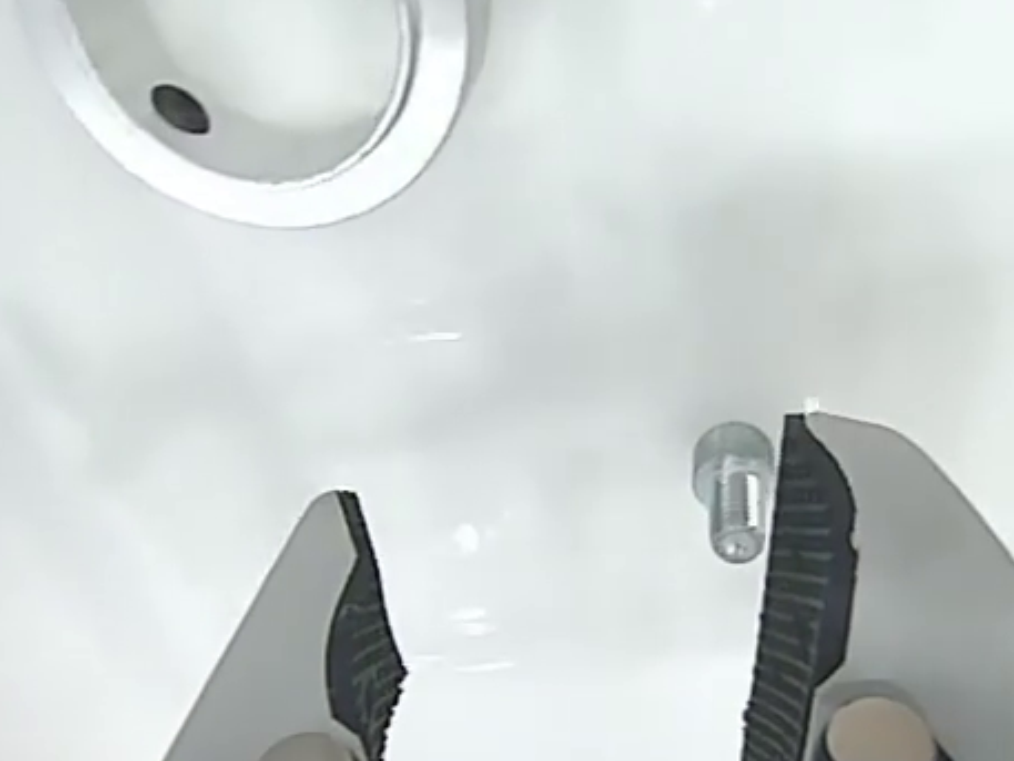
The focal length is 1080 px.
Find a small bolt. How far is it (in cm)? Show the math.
Pixel: (733, 484)
Edge pixels: (734, 422), (734, 564)
Size in pixels = 564 − 422 = 142 px
Physical size ≈ 2.1 cm
Distance = focal length × physical size / size in pixels = 1080 × 2.1 / 142 = 16.0 cm
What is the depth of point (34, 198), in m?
0.143
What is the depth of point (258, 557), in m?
0.182
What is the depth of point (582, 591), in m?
0.184
